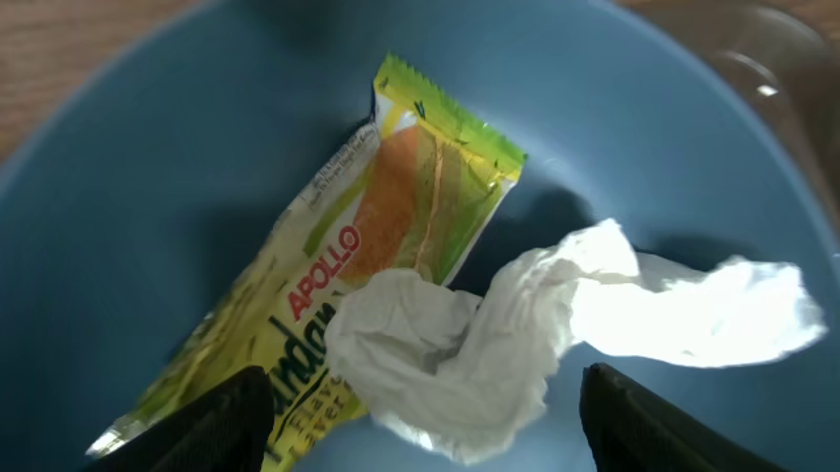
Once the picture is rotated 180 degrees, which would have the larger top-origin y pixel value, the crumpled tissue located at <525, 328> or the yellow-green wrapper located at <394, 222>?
the yellow-green wrapper

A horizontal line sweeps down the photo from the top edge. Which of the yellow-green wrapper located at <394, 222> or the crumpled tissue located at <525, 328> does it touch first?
the yellow-green wrapper

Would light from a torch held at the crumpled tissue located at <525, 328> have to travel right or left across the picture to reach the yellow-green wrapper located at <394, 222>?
left

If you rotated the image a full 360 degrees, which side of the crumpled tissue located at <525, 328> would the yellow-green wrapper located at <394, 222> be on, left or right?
left

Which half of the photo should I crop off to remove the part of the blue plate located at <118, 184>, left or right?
left

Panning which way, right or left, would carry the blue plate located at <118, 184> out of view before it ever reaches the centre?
right

